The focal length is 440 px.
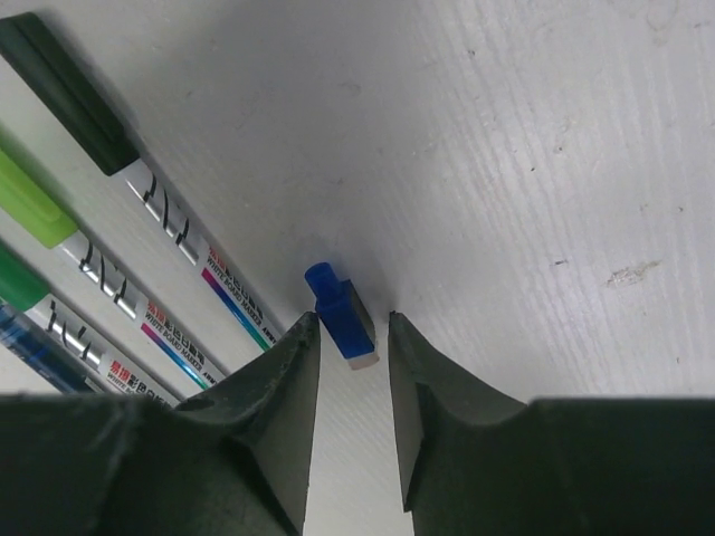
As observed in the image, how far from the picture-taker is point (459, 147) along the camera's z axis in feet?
0.397

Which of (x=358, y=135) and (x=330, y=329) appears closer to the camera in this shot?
(x=358, y=135)

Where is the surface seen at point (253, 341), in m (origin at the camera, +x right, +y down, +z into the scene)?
(-0.039, 0.026, 0.160)

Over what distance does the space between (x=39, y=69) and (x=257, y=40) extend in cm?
5.2

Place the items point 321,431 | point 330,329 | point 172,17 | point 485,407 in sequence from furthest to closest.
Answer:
point 321,431
point 330,329
point 172,17
point 485,407

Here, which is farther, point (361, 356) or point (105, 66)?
point (361, 356)

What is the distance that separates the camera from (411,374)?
9.1cm

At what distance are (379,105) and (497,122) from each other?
0.032m

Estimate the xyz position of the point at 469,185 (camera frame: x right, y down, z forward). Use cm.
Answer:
(3.2, -2.5, 12.7)

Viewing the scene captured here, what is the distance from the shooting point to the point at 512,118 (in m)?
0.116

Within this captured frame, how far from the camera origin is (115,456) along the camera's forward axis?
1.23 inches

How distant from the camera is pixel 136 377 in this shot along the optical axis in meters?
0.164

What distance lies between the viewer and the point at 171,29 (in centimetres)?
10.7

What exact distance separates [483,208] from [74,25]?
0.119 meters

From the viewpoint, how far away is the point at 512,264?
0.460 ft

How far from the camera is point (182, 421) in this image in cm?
3.9

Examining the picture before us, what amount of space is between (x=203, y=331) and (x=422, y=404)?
10.7cm
